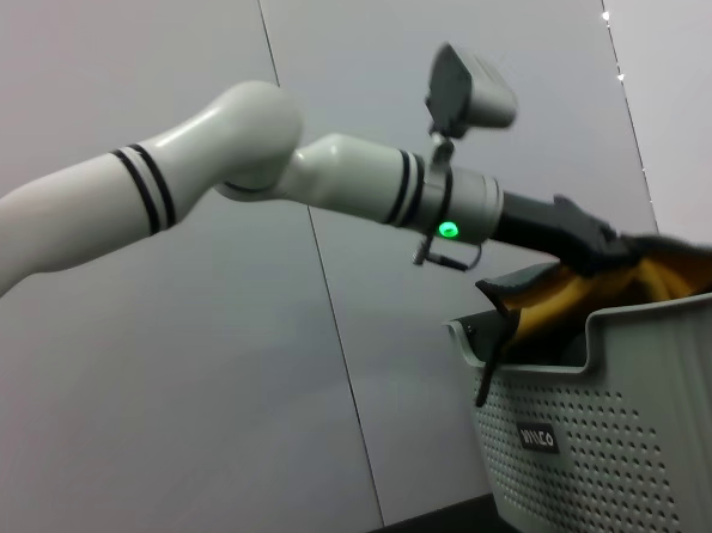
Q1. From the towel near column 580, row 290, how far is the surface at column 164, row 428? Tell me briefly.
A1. Around 0.425 m, point to point.

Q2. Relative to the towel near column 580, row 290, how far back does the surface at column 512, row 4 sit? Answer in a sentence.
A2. The gap is 0.312 m.

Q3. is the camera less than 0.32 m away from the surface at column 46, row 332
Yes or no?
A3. No

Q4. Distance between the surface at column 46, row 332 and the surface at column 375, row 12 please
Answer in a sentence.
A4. It's about 0.465 m.

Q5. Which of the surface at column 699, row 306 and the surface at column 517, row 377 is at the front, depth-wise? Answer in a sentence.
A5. The surface at column 699, row 306 is in front.

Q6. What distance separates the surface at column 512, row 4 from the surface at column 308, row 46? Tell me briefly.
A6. Somewhere around 0.243 m.

